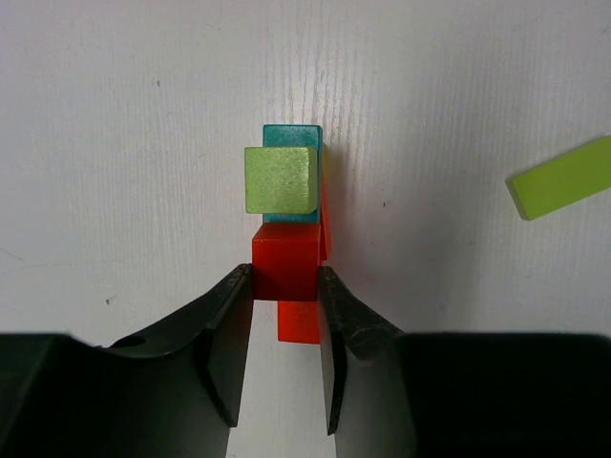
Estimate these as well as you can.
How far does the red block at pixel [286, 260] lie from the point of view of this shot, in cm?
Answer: 14.4 cm
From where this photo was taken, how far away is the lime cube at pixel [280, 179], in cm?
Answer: 14.1 cm
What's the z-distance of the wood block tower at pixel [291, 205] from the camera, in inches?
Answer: 5.6 in
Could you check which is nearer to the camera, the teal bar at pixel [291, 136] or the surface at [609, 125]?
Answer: the teal bar at pixel [291, 136]
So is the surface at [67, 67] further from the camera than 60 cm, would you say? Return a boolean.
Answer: false
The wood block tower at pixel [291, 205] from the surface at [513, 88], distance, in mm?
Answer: 146 mm
